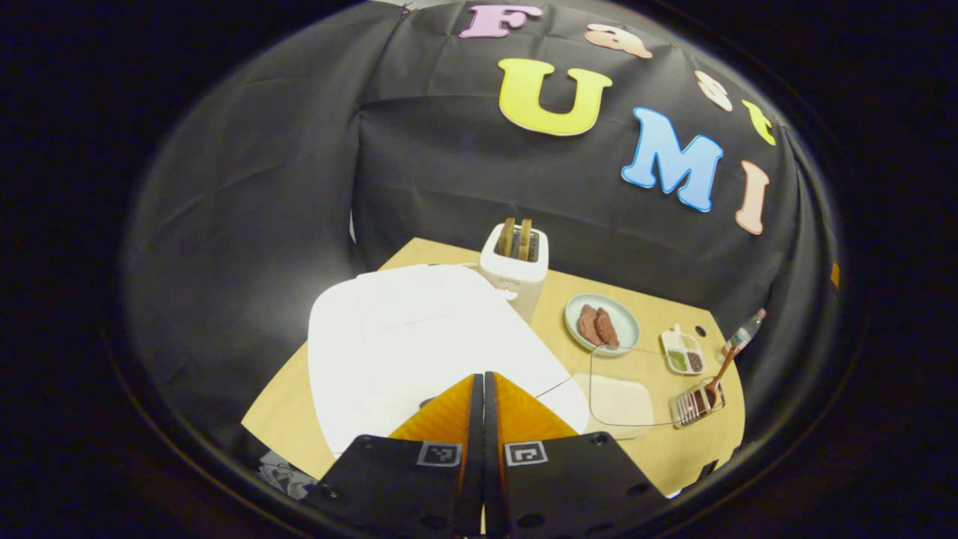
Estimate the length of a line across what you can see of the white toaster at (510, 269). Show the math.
Actual size ≈ 12.9 cm
Edge pixels: (480, 259), (543, 280)
Size in pixels = sqrt((543 - 480)^2 + (280 - 259)^2) = 66 px
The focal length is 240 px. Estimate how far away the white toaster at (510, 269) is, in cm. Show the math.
Depth = focal length * actual size / size in pixels = 240 * 12.9 / 66 = 46.9 cm
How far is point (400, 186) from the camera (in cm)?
75.8
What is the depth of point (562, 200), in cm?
66.4
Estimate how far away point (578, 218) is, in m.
0.68
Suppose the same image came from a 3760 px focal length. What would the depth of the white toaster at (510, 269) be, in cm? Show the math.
Depth = focal length * actual size / size in pixels = 3760 * 12.9 / 66 = 734.9 cm
